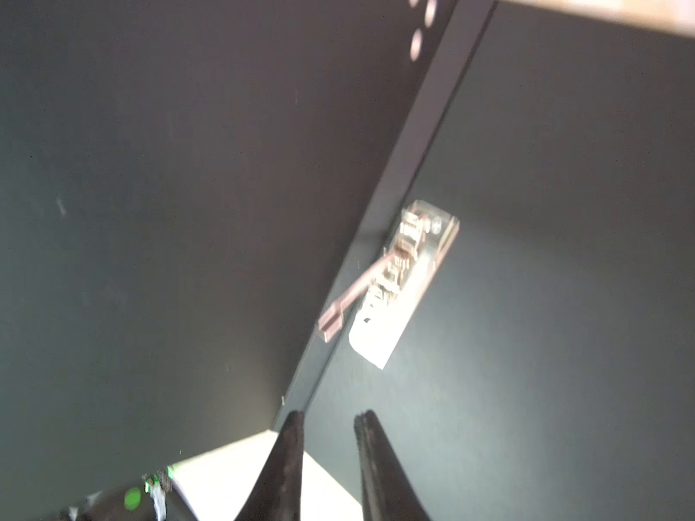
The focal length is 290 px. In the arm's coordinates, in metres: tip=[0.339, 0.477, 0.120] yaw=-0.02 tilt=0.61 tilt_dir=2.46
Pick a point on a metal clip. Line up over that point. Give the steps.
Metal clip: at (394, 283)
Spot straight below the gripper: (405, 327)
Error right in the image: about -0.008 m
Error up in the image: about 0.026 m
Image right, in the arm's axes = (cos(yaw), sin(yaw)) = (cos(-0.02), sin(-0.02)) = (1.000, -0.020)
Image up, in the arm's axes = (-sin(yaw), cos(yaw)) = (0.020, 1.000)
Move = error right * image right + error up * image up = -0.008 * (1.000, -0.020) + 0.026 * (0.020, 1.000) = (-0.007, 0.026) m
New position = tip + move = (0.339, 0.477) + (-0.007, 0.026) = (0.332, 0.503) m
Length of the move = sqrt((-0.007)^2 + 0.026^2) = 0.027 m
Lined up to begin with (within 0.02 m)? 0.027 >= 0.02, so no
